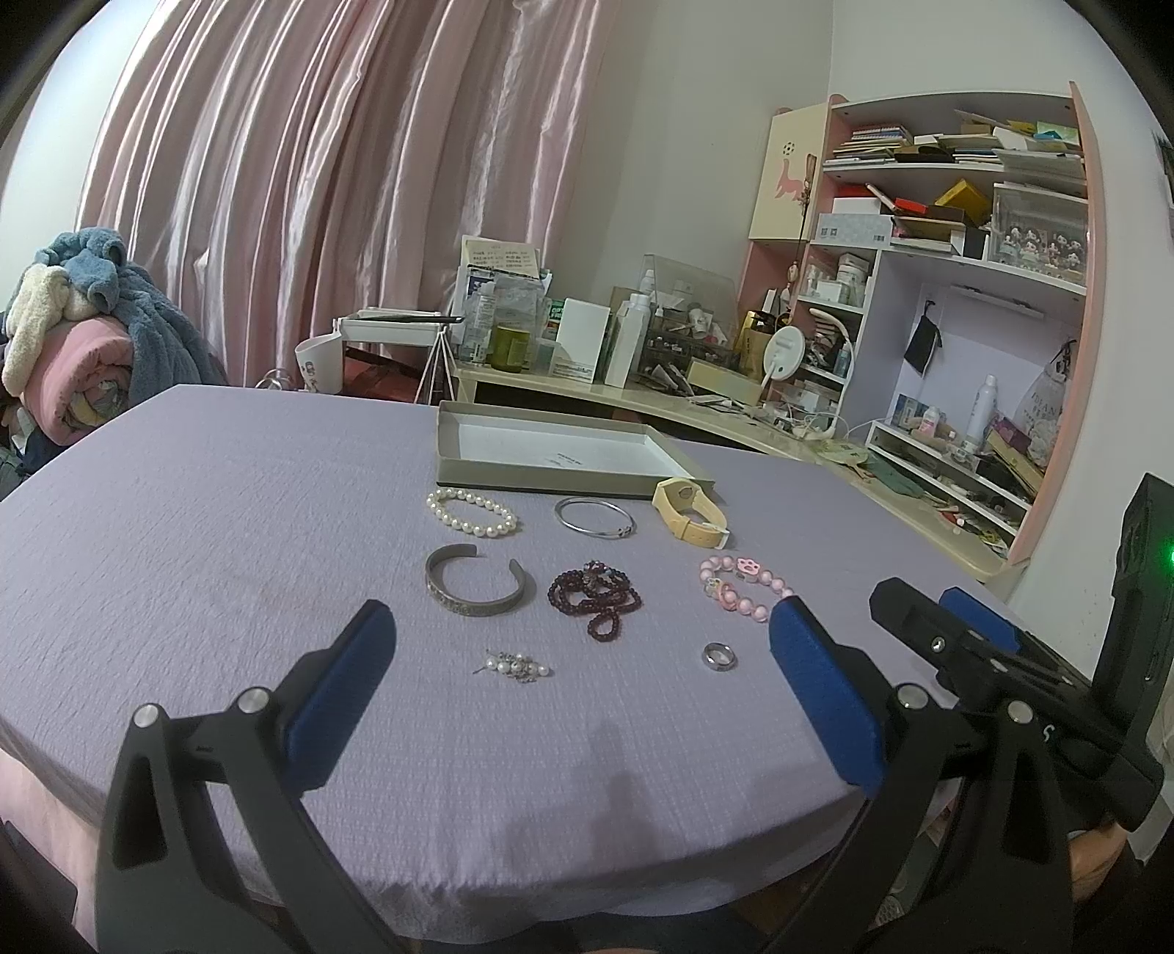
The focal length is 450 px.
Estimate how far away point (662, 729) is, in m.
0.21
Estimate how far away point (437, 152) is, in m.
0.93
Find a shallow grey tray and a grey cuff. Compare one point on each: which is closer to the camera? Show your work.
Shallow grey tray: at (470, 470), depth ≈ 40.1 cm
Grey cuff: at (474, 591), depth ≈ 28.0 cm
Comparison: 28.0 < 40.1
Answer: grey cuff
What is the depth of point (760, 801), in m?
0.17
